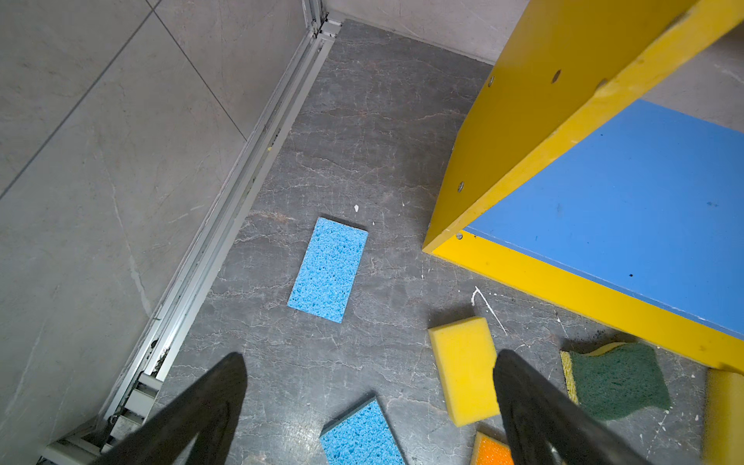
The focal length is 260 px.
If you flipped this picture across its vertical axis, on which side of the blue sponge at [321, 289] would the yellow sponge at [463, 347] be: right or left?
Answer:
left
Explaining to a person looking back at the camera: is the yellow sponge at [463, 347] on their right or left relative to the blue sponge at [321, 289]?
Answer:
left
